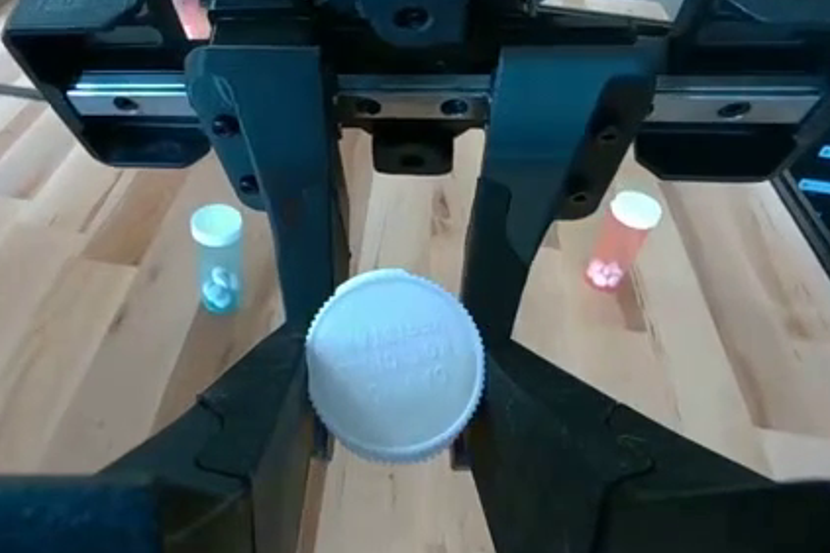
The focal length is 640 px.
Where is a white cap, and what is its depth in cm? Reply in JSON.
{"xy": [397, 357], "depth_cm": 9.6}
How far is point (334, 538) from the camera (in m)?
0.281
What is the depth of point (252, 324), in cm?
36.5
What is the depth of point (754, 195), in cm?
49.1
